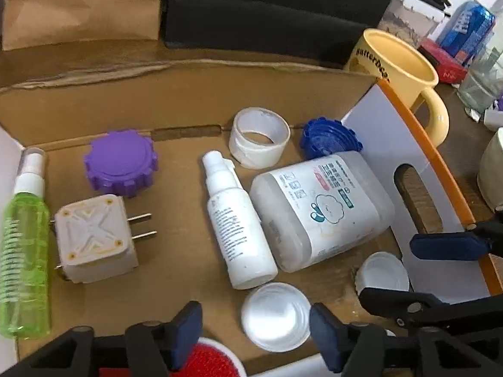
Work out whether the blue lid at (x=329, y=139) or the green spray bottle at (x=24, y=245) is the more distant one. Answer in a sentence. Given the blue lid at (x=329, y=139) and the green spray bottle at (x=24, y=245), the farther one from the lens is the blue lid.
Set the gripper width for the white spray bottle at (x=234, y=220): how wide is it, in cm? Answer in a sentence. Width-wise, the white spray bottle at (x=234, y=220) comes in at 2.9 cm.
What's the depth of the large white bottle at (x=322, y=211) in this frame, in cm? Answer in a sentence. In camera coordinates, the large white bottle at (x=322, y=211) has a depth of 19.2 cm.
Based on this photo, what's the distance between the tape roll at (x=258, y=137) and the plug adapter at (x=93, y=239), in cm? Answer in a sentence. The tape roll at (x=258, y=137) and the plug adapter at (x=93, y=239) are 15.2 cm apart.
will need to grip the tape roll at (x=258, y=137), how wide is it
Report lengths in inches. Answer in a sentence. For the tape roll at (x=258, y=137), the width is 1.7 in.
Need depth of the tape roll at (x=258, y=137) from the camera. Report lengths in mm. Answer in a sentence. The distance from the camera to the tape roll at (x=258, y=137) is 251 mm.
